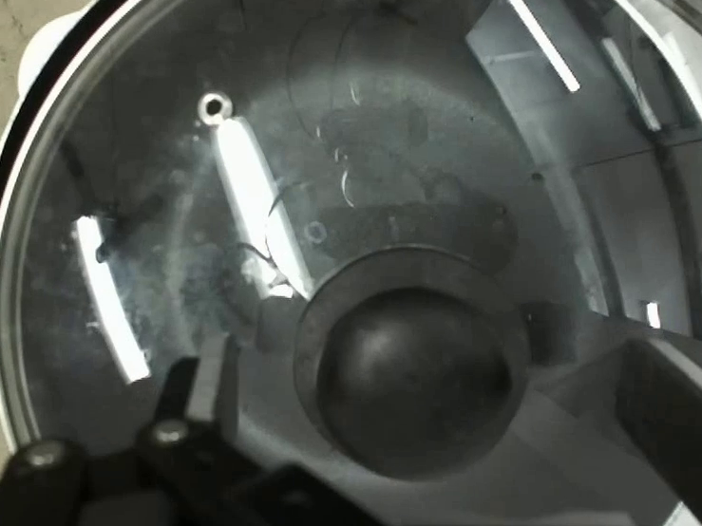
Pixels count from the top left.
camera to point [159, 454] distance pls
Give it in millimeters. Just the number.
107
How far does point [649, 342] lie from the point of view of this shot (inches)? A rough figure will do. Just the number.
6
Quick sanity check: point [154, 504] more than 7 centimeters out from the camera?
Yes.
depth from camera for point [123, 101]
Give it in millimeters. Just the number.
209
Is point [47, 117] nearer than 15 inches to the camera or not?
Yes.
